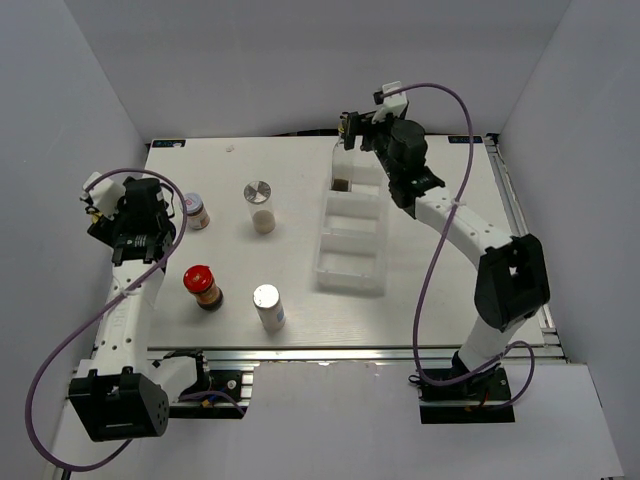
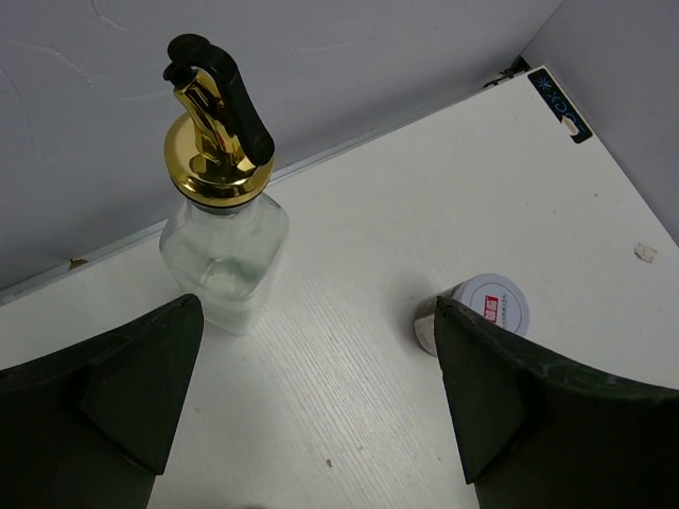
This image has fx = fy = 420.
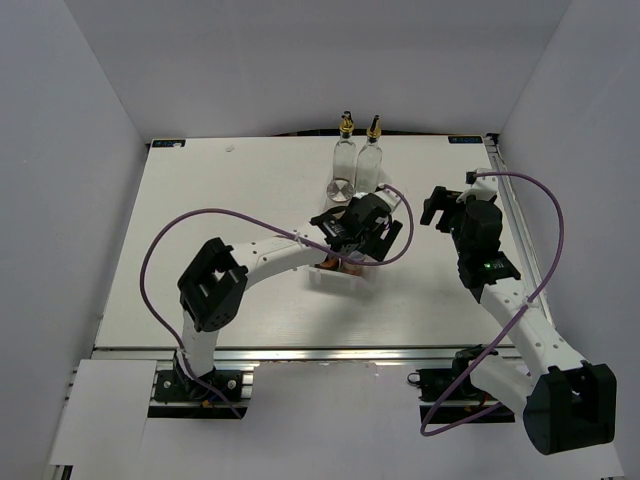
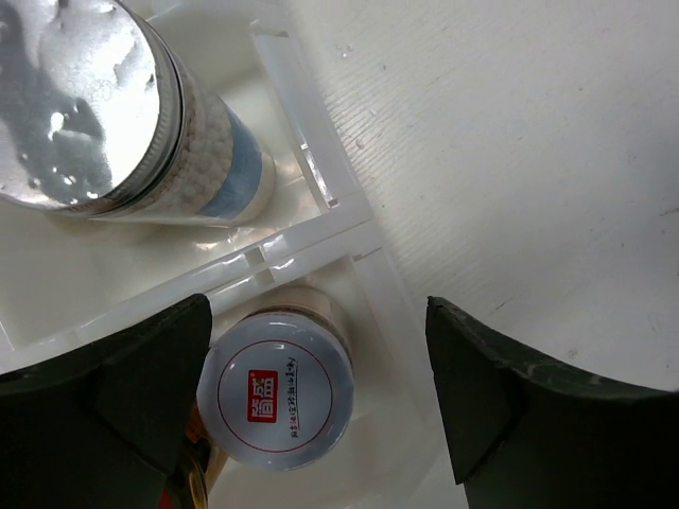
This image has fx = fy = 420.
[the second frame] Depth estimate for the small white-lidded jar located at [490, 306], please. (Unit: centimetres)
32.3
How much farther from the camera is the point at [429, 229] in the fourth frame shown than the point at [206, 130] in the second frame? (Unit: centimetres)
13.0
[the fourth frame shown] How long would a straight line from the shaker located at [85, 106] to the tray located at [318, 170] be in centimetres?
12.1
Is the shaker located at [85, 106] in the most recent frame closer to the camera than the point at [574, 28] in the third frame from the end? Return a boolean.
true
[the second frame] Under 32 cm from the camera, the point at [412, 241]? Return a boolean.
false
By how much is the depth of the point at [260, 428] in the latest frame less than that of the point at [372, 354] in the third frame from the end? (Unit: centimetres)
24.8
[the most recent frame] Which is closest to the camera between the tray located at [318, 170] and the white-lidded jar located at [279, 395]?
white-lidded jar
